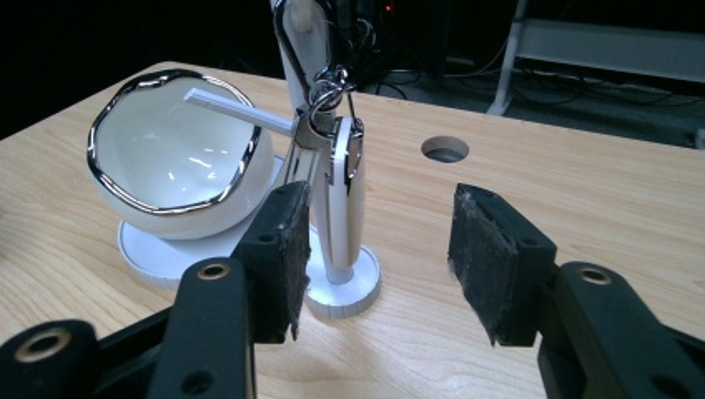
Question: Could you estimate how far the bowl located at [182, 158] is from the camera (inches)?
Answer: 12.7

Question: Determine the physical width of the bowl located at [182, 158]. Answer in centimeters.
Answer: 13.1

